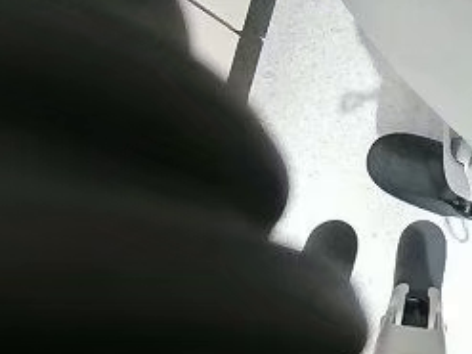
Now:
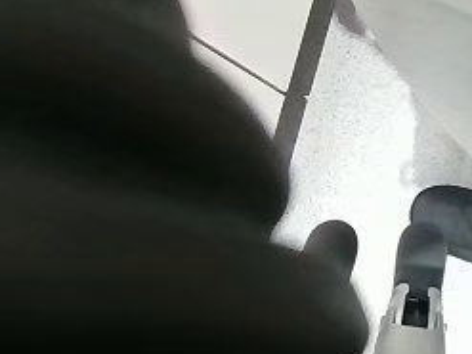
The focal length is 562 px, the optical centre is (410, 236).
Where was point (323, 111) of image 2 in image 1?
[280, 54]
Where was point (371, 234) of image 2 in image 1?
[330, 182]
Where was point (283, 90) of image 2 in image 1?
[238, 30]
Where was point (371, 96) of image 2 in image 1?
[329, 40]
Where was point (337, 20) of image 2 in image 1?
out of view
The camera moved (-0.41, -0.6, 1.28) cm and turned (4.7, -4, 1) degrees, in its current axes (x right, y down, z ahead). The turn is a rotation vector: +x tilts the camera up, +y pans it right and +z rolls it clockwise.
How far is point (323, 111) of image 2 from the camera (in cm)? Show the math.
Same point in image 1: (280, 54)
Lens distortion: small
With the camera's turn undone = (280, 54) rotated by (-4.7, 4, -1) degrees = (321, 108)
Shift in y = 108 - 111 = -3 px, too small to triangulate
Depth by eye: about 50.1 cm
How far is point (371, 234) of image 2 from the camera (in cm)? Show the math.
Same point in image 1: (330, 182)
Lens distortion: small
With the camera's turn undone = (330, 182) rotated by (-4.7, 4, -1) degrees = (369, 230)
Shift in y = 230 - 234 = -4 px, too small to triangulate
Depth by eye: about 49.8 cm
